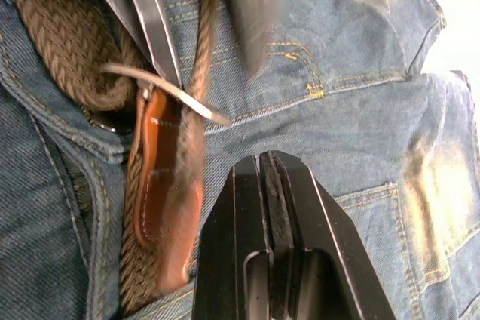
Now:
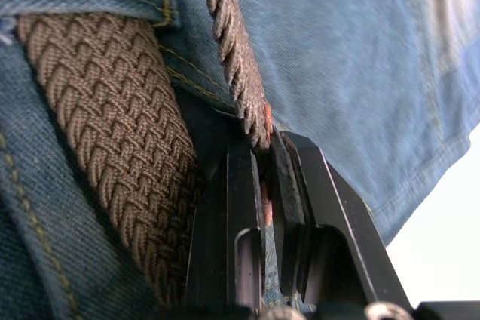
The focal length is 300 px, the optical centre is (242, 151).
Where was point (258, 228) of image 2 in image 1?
on the gripper
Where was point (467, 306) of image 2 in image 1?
on the gripper
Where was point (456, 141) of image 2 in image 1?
out of view
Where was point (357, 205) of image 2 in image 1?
on the gripper
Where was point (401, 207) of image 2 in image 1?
out of view
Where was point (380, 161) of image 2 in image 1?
out of view
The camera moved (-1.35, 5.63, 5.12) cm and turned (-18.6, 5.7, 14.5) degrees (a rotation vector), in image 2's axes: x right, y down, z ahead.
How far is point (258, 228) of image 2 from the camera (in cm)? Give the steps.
Same point in image 1: it moves with the camera, so can't triangulate
Estimated depth: about 5.9 cm
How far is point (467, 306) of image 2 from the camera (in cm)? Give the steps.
Same point in image 1: it moves with the camera, so can't triangulate
Estimated depth: about 5.3 cm
